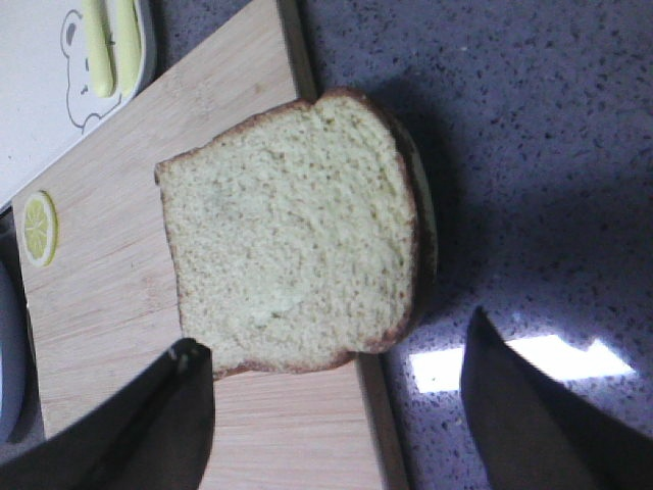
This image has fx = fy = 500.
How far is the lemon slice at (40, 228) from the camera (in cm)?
39.3
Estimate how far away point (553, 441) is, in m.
0.072
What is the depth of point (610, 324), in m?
0.166
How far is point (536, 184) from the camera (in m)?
0.180
